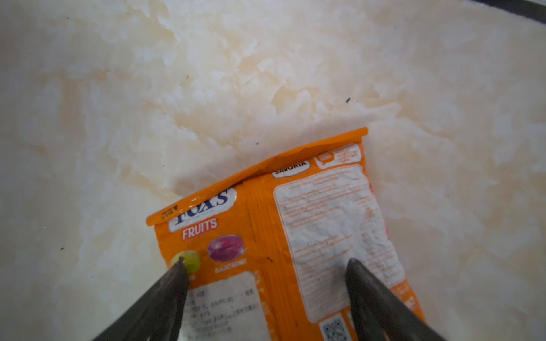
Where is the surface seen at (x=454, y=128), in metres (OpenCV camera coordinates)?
(0.124, -0.020, 0.125)

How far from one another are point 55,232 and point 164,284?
128 millimetres

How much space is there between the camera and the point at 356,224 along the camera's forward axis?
0.313ft

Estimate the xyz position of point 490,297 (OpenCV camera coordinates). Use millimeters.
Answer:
(127, 72, 109)

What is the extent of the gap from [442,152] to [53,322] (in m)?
0.28

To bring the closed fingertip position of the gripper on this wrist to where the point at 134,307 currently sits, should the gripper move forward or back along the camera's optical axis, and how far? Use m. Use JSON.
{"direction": "back", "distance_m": 0.027}

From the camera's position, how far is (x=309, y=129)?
0.439ft

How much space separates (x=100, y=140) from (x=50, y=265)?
0.294 ft

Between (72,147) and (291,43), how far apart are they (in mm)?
186

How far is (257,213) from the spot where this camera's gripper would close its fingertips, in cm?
2.6

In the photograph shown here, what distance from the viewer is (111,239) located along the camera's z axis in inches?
5.33

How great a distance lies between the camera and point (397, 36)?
13.8 centimetres

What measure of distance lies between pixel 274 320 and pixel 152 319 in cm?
4.9

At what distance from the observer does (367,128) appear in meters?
0.13

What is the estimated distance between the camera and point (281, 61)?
0.14m

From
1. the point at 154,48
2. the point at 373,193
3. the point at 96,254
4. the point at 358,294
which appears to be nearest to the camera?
the point at 358,294

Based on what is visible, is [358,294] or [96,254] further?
[96,254]

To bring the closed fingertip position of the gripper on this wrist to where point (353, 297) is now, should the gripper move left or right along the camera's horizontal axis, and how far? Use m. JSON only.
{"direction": "right", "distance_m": 0.040}

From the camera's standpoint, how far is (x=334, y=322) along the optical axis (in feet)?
0.27

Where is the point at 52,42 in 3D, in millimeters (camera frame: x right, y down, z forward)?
(-187, -98, 168)

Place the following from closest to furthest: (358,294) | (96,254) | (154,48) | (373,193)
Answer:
(358,294), (373,193), (96,254), (154,48)

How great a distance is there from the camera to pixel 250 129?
13.8 centimetres

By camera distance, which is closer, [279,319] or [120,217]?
[279,319]

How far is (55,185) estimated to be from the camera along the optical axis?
0.15m

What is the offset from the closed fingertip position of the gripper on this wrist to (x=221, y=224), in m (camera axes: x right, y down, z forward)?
(-0.022, -0.020, 0.005)

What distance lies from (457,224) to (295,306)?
11.0 centimetres

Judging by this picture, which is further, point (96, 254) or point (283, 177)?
point (96, 254)
